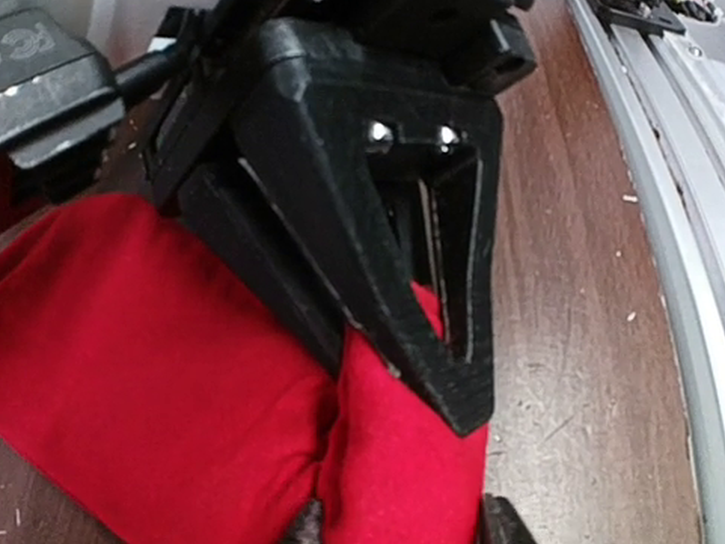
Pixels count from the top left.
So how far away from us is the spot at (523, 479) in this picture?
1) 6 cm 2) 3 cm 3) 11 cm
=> 3)
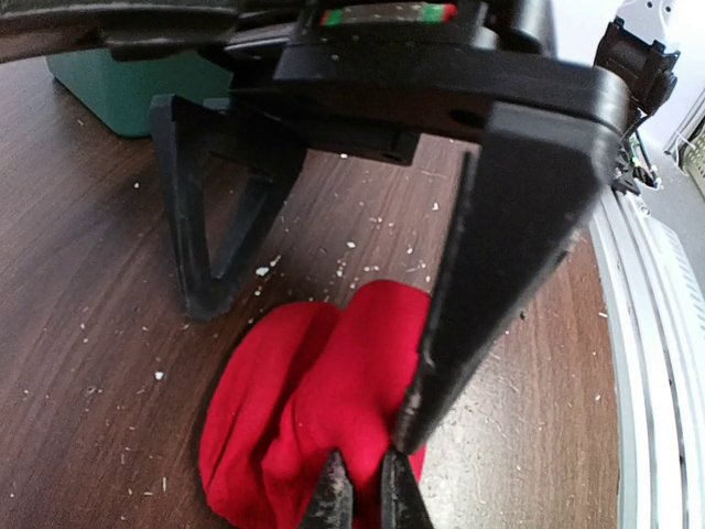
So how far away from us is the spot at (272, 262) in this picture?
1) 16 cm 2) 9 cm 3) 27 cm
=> 1)
